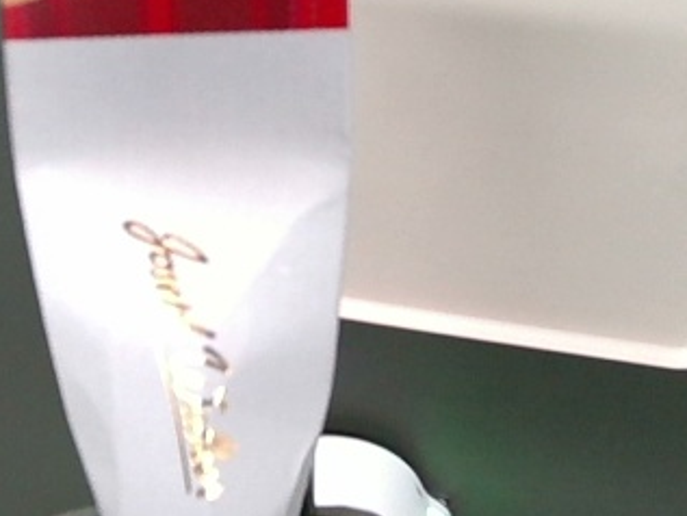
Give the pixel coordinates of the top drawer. I don't see the top drawer anywhere in the frame.
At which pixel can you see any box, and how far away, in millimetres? 183,246, 87 mm
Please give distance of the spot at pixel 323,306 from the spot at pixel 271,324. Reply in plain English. Roughly 7 mm in a straight line.
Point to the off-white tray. 601,168
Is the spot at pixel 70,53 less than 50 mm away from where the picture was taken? no
